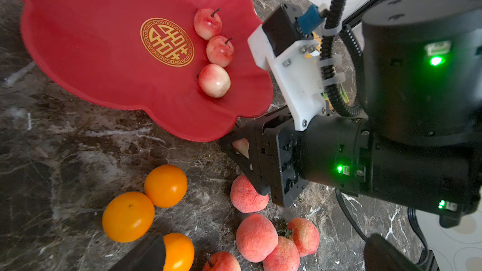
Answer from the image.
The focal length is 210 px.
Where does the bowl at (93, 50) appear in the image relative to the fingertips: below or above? above
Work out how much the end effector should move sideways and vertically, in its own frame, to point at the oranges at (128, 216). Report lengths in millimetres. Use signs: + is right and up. -95, -29
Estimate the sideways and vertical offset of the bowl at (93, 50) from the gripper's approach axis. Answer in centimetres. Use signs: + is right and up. -14.6, 6.4
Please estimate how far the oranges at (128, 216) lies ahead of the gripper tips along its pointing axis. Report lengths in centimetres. 4.0
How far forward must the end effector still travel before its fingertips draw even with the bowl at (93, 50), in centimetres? 12.5
